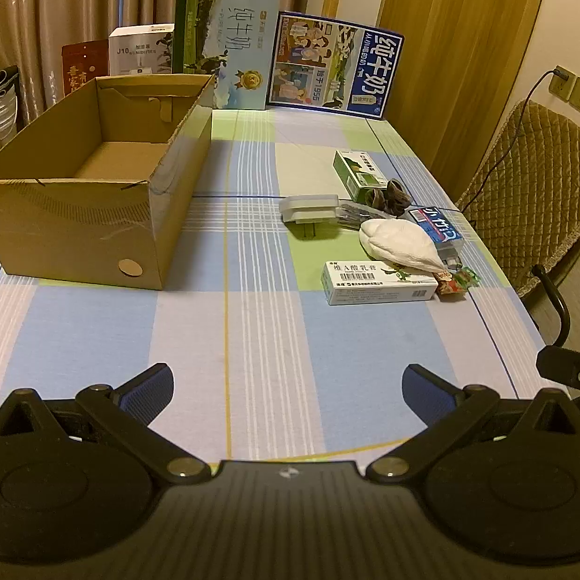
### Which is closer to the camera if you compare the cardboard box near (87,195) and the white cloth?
The cardboard box

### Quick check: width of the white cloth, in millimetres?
Roughly 96 millimetres

